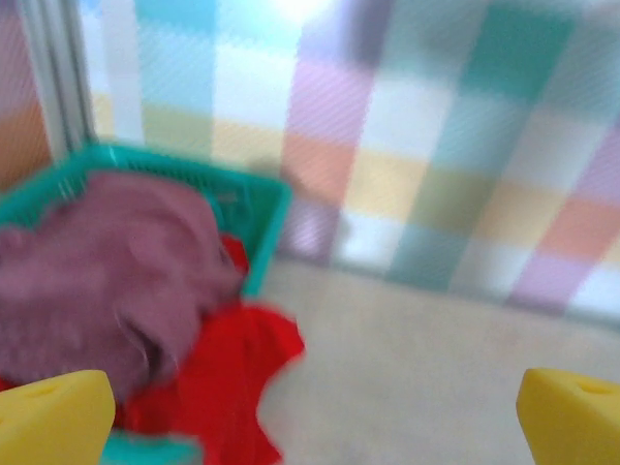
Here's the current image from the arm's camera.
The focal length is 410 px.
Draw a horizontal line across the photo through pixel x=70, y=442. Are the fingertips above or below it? In the photo, the fingertips are above pixel x=70, y=442.
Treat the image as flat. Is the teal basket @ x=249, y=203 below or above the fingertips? The teal basket @ x=249, y=203 appears above the fingertips in the image.
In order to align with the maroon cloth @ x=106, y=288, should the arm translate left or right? Easy: left.
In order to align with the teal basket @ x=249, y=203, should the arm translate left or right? Easy: left.
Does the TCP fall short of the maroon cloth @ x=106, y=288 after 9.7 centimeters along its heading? Yes.
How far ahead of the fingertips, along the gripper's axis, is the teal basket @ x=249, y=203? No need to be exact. 15 inches forward.
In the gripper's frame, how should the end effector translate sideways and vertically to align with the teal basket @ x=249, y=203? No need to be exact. Shift 3 inches left and 4 inches down.
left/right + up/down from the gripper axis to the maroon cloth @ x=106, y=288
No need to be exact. You'd move 7 inches left and 4 inches down.
